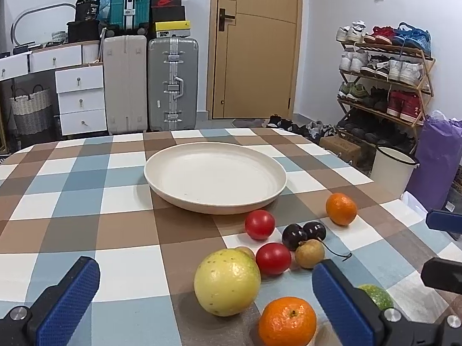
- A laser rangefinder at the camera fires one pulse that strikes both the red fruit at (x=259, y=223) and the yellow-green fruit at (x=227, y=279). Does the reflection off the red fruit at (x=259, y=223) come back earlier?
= no
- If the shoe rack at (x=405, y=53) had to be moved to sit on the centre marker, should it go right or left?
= left
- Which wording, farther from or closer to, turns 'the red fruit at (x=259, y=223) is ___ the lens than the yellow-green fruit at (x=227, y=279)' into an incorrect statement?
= closer to
